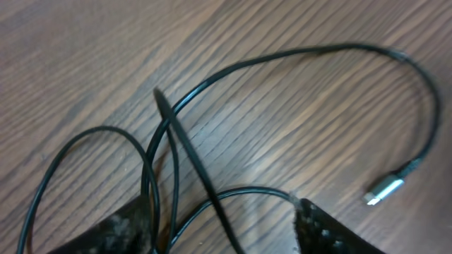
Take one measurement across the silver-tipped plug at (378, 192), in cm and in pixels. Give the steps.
Actual span ≈ 3.1 cm
Edge pixels: (366, 202), (398, 177)
Span in the image = sqrt((398 - 366)^2 + (202 - 177)^2) = 41 px
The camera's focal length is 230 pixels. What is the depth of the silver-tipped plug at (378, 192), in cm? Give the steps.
Depth = focal length * actual span / span in the image = 230 * 3.1 / 41 = 17.4 cm
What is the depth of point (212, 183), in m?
0.168
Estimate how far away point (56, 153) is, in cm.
16.4
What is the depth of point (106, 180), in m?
0.162
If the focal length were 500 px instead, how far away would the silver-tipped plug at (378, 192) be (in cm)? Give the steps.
Depth = focal length * actual span / span in the image = 500 * 3.1 / 41 = 37.8 cm
